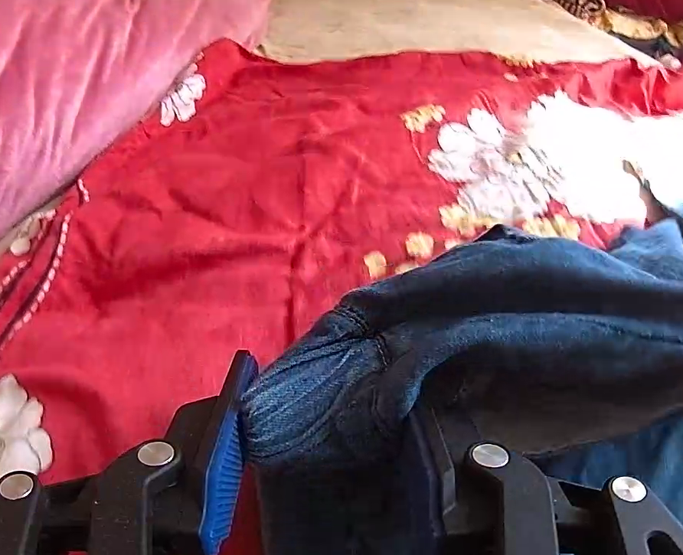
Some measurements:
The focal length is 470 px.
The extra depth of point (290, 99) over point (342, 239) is 0.179 m.
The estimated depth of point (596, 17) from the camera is 1.361 m.
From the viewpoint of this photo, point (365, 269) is 0.282 m away.
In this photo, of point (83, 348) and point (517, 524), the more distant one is point (83, 348).
